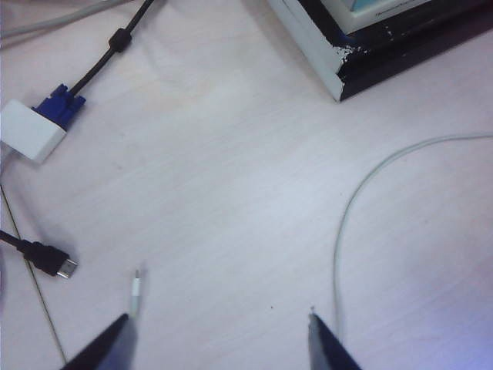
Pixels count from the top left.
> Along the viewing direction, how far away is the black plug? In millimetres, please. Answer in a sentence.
It's about 287 mm away.
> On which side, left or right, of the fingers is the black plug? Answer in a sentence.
For the black plug, it's left.
